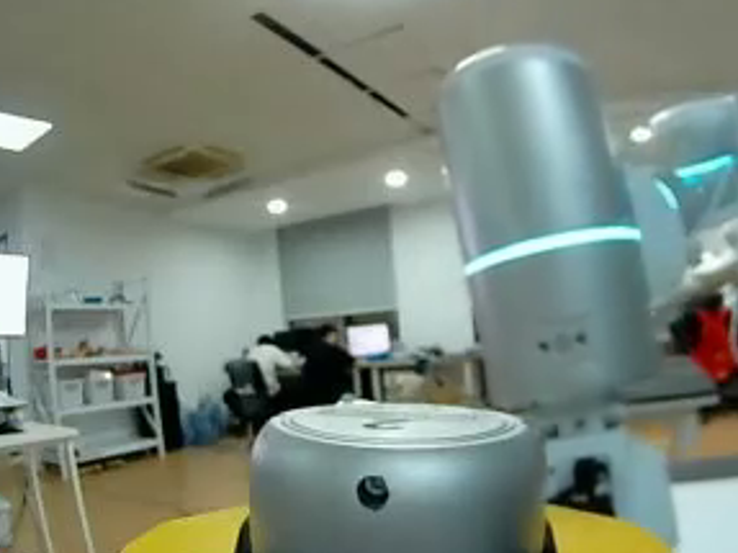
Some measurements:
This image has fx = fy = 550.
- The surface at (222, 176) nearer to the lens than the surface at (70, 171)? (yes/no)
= No
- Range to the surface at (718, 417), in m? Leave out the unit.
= 3.62
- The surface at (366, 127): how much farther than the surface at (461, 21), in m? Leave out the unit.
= 1.44
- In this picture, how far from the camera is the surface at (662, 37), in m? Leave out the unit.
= 2.75
